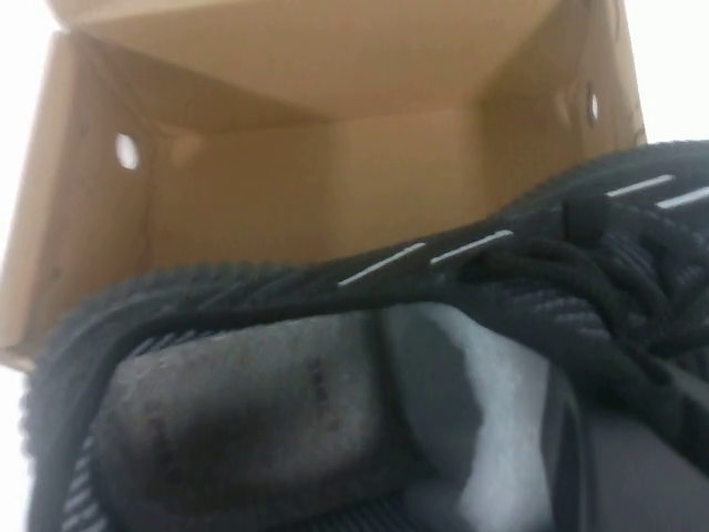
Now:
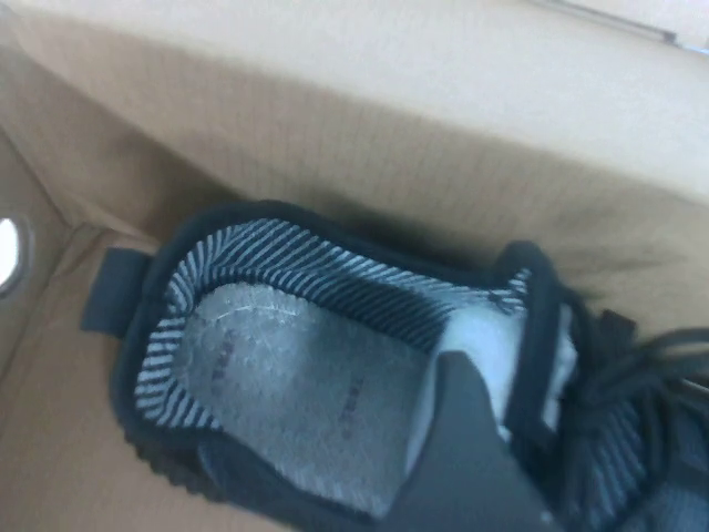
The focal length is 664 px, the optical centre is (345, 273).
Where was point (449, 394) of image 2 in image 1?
on the gripper
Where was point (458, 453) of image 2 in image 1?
on the gripper
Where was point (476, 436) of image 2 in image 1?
on the gripper
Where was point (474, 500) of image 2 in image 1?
on the gripper
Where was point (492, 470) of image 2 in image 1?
on the gripper
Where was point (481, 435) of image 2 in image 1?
on the gripper
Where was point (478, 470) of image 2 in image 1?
on the gripper
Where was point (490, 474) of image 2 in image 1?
on the gripper
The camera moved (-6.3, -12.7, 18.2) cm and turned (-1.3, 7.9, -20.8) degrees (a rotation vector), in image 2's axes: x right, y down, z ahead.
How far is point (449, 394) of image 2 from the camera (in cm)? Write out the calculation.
Same point in image 1: it moves with the camera, so can't triangulate
Depth by eye ≈ 10.3 cm
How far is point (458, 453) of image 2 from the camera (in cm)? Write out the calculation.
Same point in image 1: it moves with the camera, so can't triangulate
Depth by eye ≈ 8.8 cm
